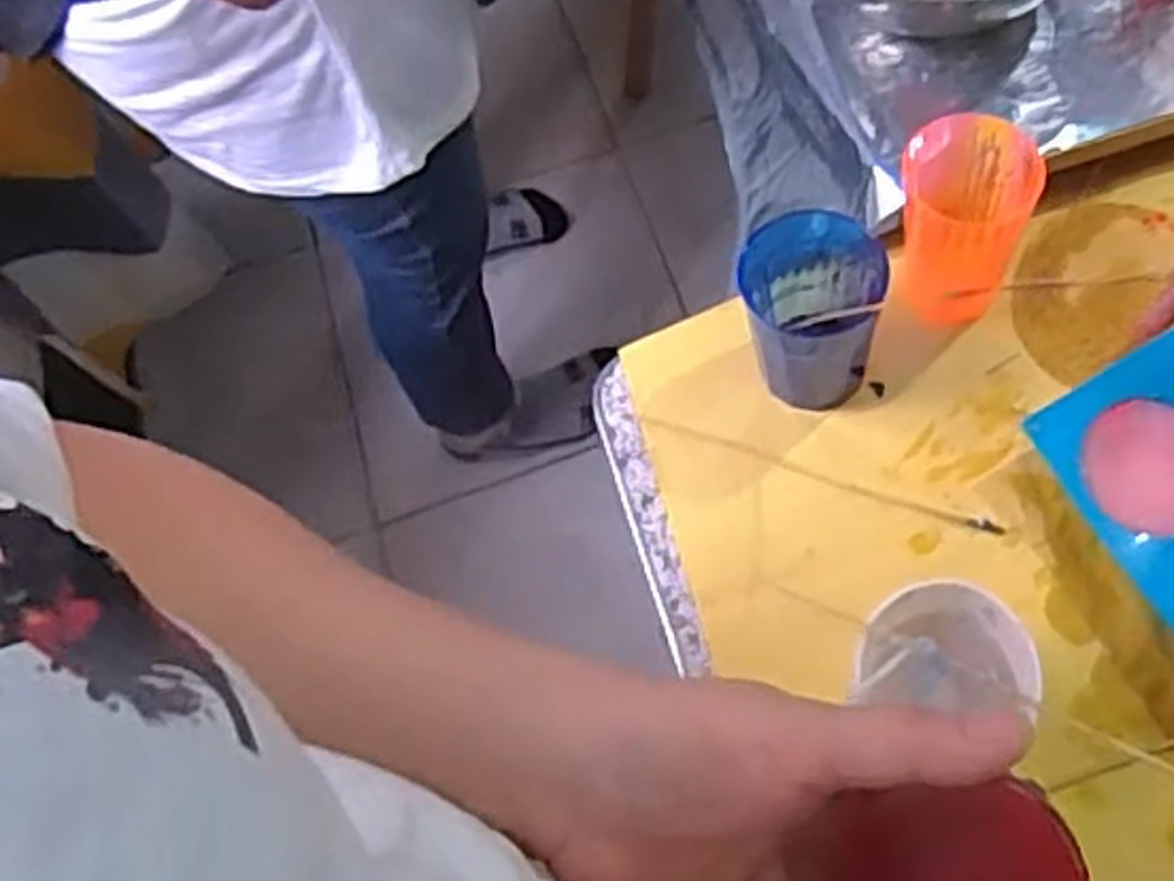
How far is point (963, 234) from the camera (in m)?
0.616
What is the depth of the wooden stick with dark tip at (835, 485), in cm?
63.3
